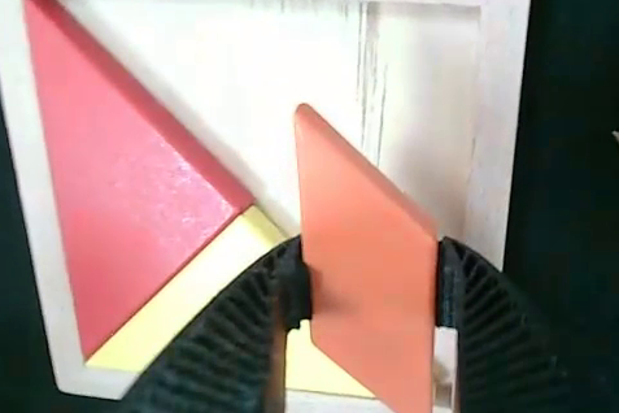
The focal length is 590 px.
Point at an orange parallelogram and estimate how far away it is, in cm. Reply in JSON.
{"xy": [364, 227], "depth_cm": 11.2}
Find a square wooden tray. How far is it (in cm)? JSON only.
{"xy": [505, 87], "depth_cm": 12.9}
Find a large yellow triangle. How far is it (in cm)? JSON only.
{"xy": [183, 296], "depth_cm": 15.7}
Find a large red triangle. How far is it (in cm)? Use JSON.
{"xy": [118, 183], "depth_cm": 14.5}
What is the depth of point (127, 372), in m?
0.166
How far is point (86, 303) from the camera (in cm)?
15.8
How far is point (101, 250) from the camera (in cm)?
15.2
